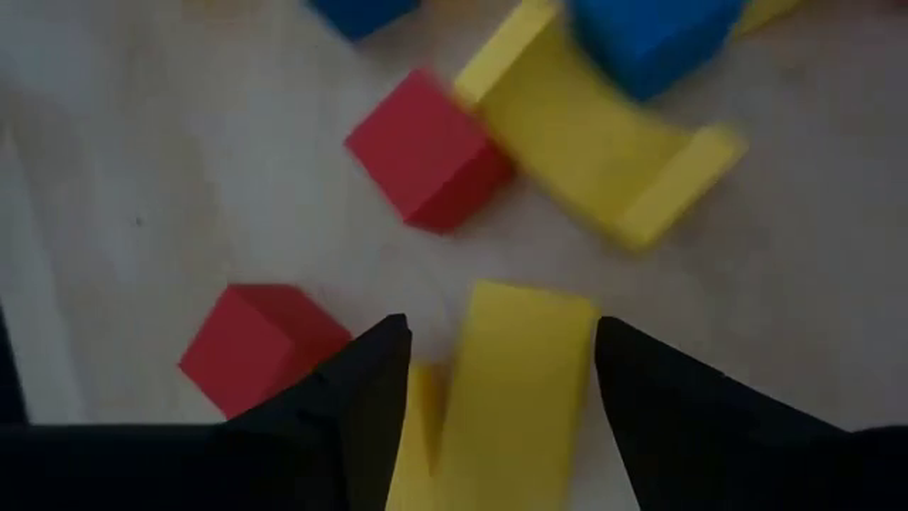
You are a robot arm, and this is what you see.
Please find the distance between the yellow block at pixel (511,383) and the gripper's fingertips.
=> Around 13 millimeters
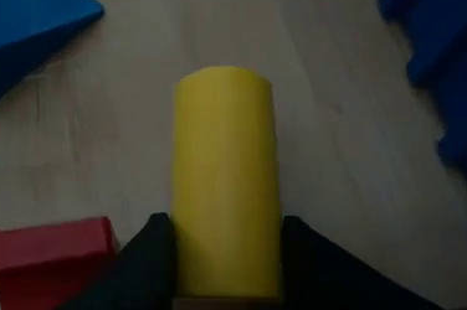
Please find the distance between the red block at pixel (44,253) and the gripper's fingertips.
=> Around 47 millimeters
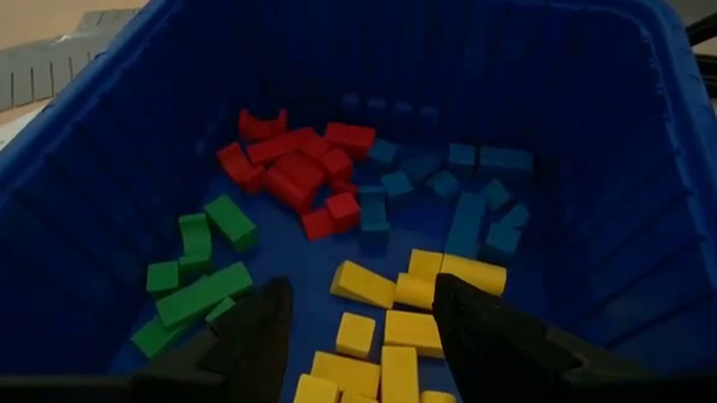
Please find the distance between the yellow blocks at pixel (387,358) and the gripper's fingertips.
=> Around 250 millimeters
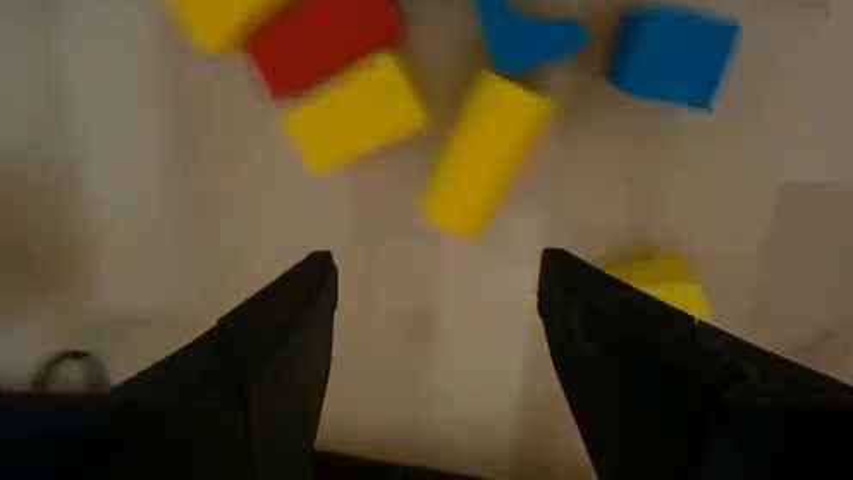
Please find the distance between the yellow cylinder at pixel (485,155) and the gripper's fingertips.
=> Around 99 millimeters
